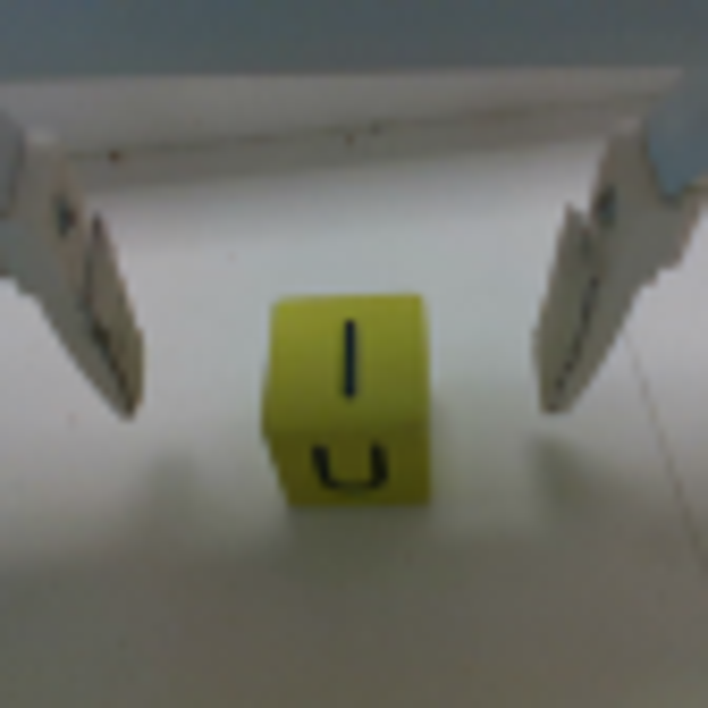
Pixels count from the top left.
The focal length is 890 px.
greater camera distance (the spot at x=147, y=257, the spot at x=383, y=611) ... spot at x=147, y=257
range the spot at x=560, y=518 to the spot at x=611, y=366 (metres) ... 0.04
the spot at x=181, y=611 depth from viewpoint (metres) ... 0.19
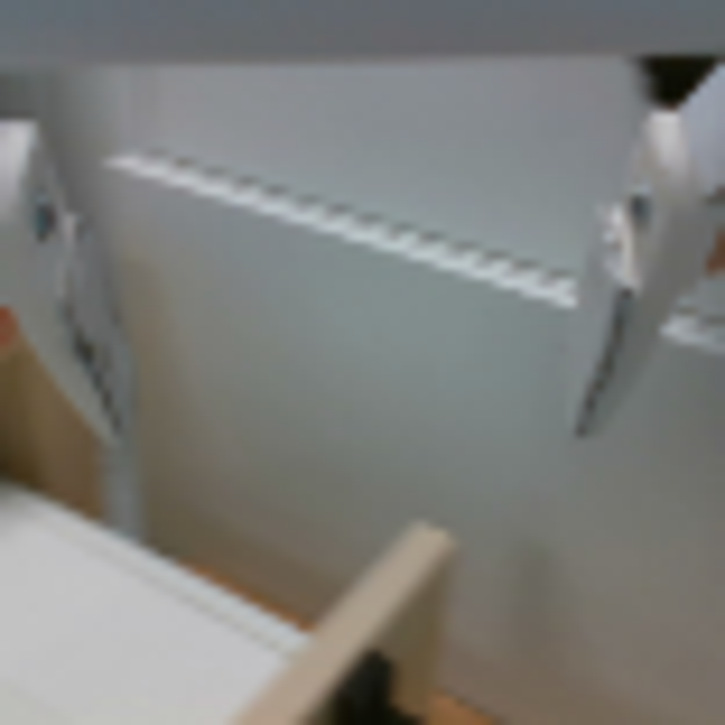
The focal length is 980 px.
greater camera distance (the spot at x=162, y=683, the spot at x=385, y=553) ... spot at x=385, y=553
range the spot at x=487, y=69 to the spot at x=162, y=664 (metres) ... 0.26
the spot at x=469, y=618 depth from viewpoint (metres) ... 0.48
